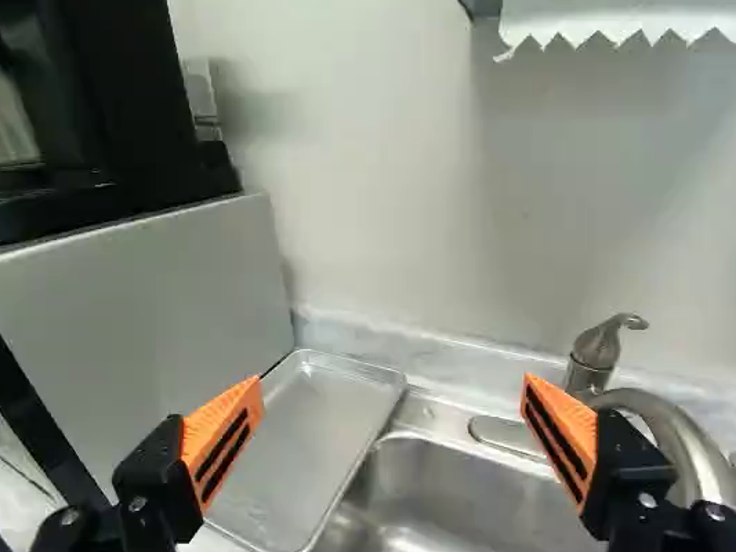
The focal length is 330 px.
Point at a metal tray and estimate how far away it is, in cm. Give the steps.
Pixel: (315, 447)
Edges: (244, 547), (347, 359)
Size in the image = sqrt((347 - 244)**2 + (547 - 359)**2) = 214 px
Actual size ~ 31.6 cm
Depth = focal length * actual size / size in the image = 330 * 31.6 / 214 = 48.7 cm
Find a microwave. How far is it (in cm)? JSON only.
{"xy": [158, 329], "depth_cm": 37.0}
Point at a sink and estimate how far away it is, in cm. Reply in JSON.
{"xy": [474, 523], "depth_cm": 48.2}
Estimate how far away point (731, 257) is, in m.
0.38
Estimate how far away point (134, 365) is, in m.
0.35
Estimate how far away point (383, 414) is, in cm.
49.6
